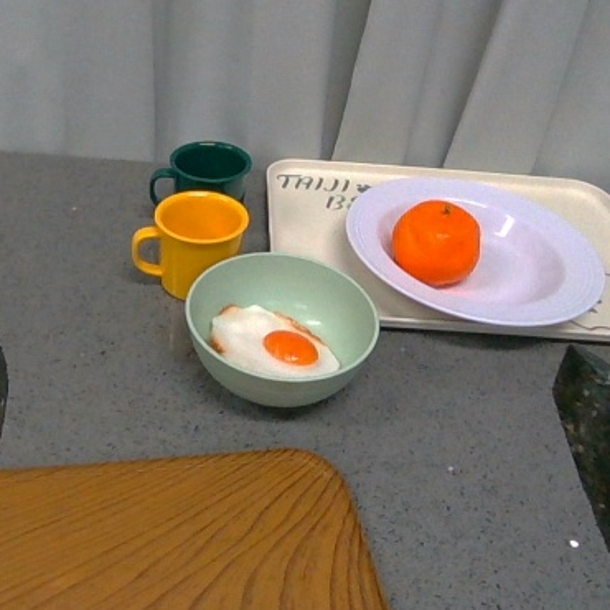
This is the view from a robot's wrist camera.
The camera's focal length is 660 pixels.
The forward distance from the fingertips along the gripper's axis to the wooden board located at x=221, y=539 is 152 mm.
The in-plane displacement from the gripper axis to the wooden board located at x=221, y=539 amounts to 6 mm left and 254 mm down.
